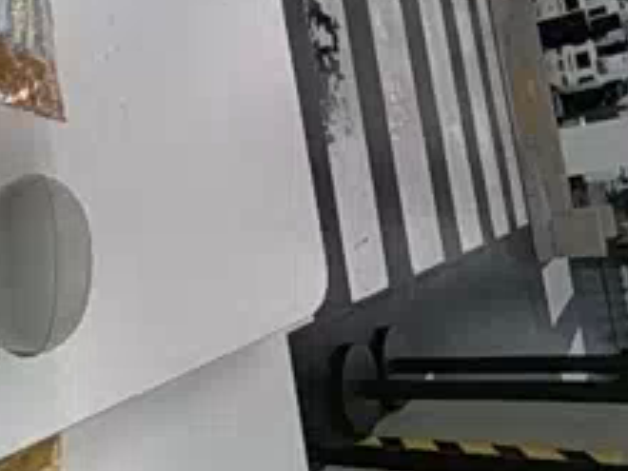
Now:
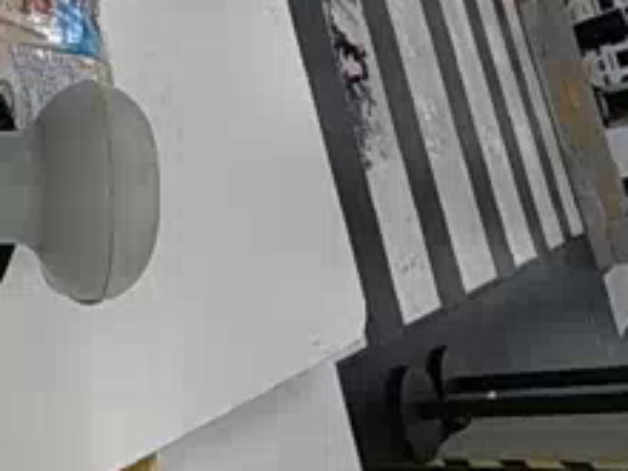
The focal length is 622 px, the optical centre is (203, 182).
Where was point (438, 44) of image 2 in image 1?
[409, 25]
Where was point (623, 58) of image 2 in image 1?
[582, 60]
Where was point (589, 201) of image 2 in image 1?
[536, 195]
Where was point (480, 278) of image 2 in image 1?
[428, 261]
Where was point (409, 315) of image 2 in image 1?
[357, 292]
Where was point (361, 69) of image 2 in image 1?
[332, 41]
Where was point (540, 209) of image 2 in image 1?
[491, 199]
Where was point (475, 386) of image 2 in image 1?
[414, 368]
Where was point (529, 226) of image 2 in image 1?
[479, 215]
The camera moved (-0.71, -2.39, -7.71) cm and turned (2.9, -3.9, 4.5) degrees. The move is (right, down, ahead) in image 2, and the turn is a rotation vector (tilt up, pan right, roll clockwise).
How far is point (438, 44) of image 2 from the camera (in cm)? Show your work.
Same point in image 1: (409, 25)
Lens distortion: small
With the camera's turn undone = (409, 25) rotated by (-2.9, 3.9, -4.5) degrees = (442, 37)
Disparity in y = 37 − 44 = -7 px, too small to triangulate
Estimated depth ≈ 361.0 cm
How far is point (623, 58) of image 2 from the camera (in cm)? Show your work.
Same point in image 1: (582, 60)
Lens distortion: small
With the camera's turn undone = (582, 60) rotated by (-2.9, 3.9, -4.5) degrees = (628, 56)
Disparity in x = 628 − 623 = 5 px, too small to triangulate
Estimated depth ≈ 768.8 cm
